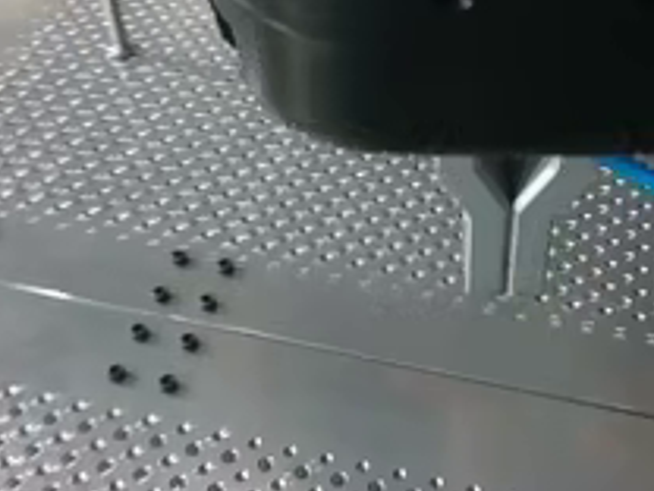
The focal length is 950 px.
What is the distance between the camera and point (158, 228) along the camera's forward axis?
2.087 ft

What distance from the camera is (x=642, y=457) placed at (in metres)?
0.508

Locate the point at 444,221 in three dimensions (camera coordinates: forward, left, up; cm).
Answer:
(63.4, -7.9, 1.6)

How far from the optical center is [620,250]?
0.611 m

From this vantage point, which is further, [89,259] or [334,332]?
[89,259]

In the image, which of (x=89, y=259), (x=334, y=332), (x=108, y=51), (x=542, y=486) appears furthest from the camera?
(x=108, y=51)

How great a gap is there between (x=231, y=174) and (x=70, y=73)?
171 mm

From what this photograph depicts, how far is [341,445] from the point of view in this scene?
521mm

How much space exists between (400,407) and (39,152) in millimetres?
323

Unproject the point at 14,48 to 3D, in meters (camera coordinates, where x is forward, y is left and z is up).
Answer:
(0.772, 0.240, 0.153)

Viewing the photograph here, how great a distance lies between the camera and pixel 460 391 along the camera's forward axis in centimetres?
54.1

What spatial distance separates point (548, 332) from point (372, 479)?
0.144 metres

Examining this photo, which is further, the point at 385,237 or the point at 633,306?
the point at 385,237

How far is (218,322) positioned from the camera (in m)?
0.581

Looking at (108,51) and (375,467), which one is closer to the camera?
(375,467)

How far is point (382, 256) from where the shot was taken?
2.012ft

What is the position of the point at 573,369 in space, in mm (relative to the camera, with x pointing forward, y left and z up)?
(548, -144, -73)

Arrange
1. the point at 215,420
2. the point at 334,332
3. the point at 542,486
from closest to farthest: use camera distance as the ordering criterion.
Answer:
the point at 542,486 < the point at 215,420 < the point at 334,332

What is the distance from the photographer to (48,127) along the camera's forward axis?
0.708 meters

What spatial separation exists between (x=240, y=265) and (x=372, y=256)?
8.3 centimetres

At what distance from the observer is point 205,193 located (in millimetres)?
658

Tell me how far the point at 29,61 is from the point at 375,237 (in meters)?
0.321

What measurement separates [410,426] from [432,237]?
144 mm
